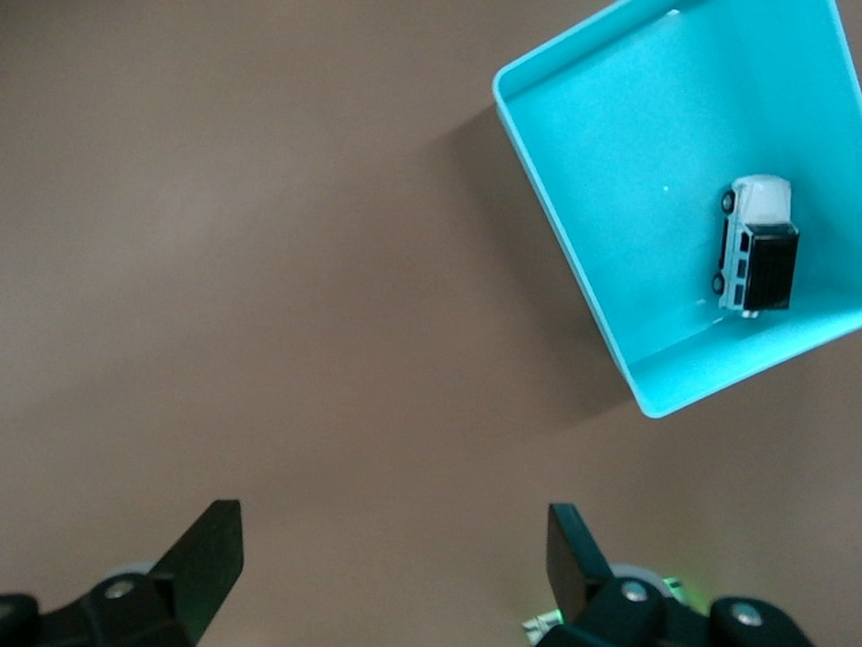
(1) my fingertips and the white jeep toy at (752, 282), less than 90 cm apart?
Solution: yes
